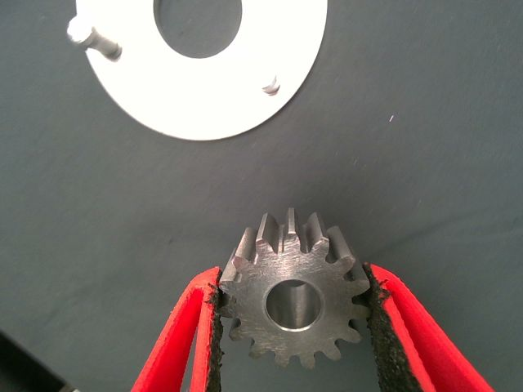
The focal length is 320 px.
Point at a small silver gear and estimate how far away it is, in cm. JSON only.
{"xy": [304, 316], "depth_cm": 9.0}
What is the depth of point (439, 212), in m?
0.182
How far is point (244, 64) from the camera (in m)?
0.168
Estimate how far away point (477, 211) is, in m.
0.180
